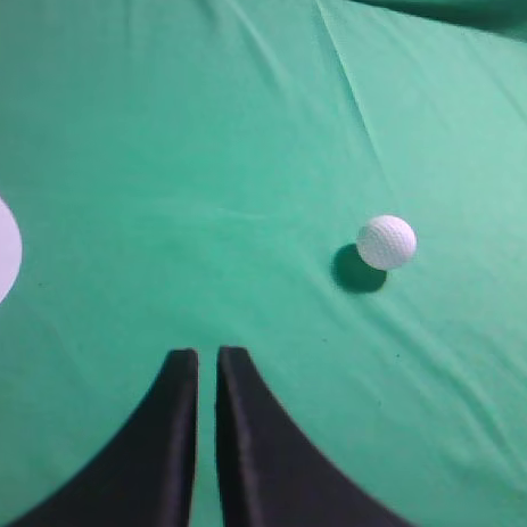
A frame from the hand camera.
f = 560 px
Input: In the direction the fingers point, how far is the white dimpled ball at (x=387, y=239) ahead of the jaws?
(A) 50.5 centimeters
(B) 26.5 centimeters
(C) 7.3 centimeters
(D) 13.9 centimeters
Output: (B) 26.5 centimeters
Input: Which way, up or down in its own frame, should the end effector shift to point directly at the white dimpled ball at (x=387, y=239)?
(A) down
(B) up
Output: (A) down
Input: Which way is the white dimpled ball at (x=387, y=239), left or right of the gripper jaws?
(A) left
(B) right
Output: (B) right
